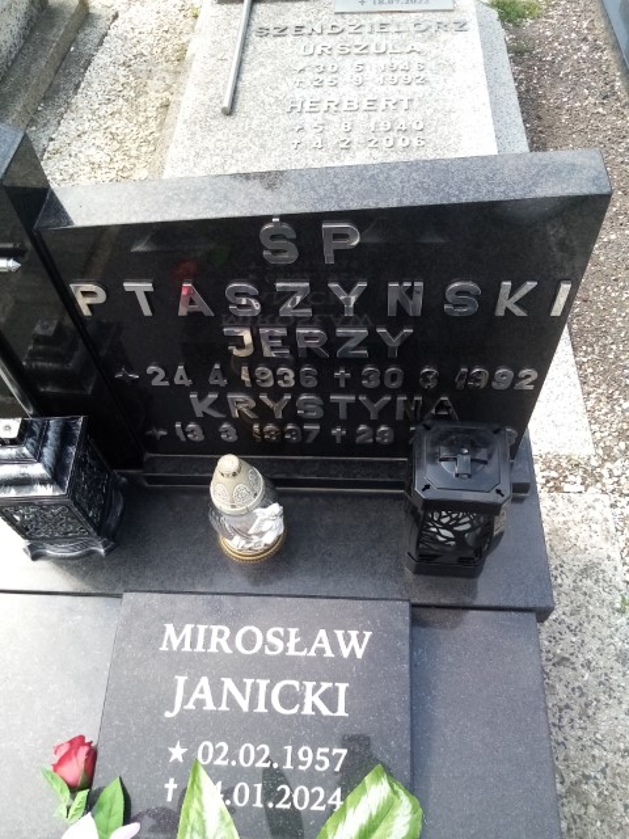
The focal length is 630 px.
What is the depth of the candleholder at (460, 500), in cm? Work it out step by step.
Opposite edges: (460, 423), (460, 576)
Physical span ≈ 20.7 cm
Span in pixels = 576 − 423 = 153 px
Distance = focal length × physical span ÷ span in pixels = 630 × 20.7 ÷ 153 = 85.2 cm
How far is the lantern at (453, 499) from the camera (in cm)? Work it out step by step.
Opposite edges: (460, 423), (460, 576)
Physical span ≈ 20.6 cm
Span in pixels = 576 − 423 = 153 px
Distance = focal length × physical span ÷ span in pixels = 630 × 20.6 ÷ 153 = 84.8 cm
